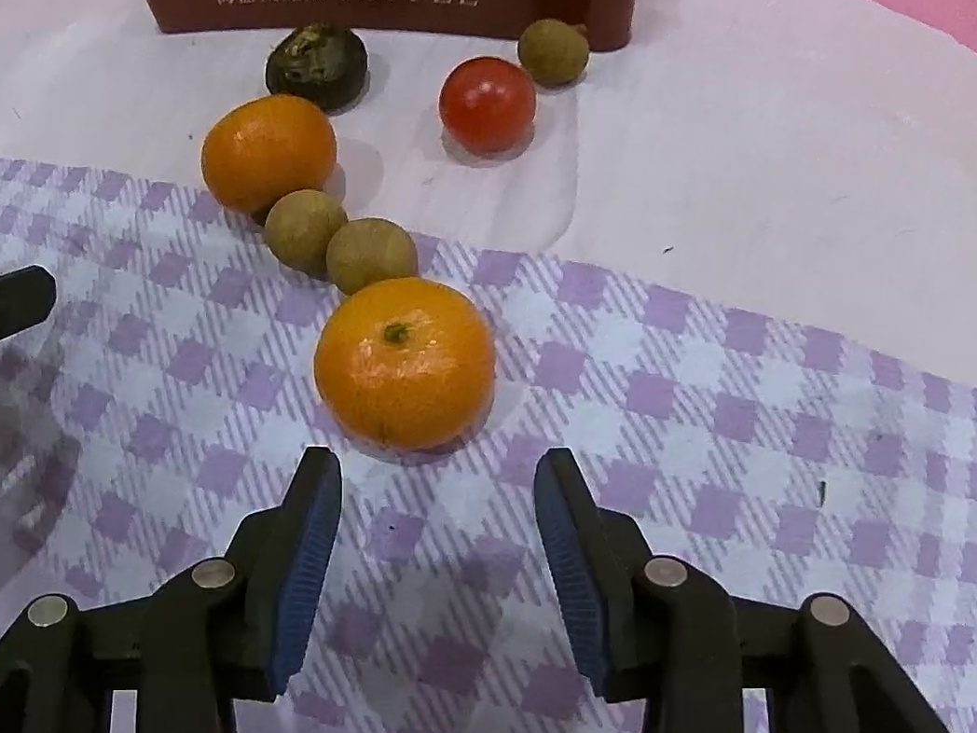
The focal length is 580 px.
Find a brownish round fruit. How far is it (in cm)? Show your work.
Pixel: (370, 249)
Edges: (327, 265), (412, 240)
Apparent size = √((412 − 327)² + (265 − 240)²) = 89 px
Actual size ≈ 2.3 cm
Distance = focal length × actual size / apparent size = 580 × 2.3 / 89 = 15.0 cm
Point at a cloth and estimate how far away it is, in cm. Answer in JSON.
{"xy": [820, 160], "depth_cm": 17.5}
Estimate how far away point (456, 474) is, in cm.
13.9
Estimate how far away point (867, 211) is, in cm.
16.4
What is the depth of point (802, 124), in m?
0.184
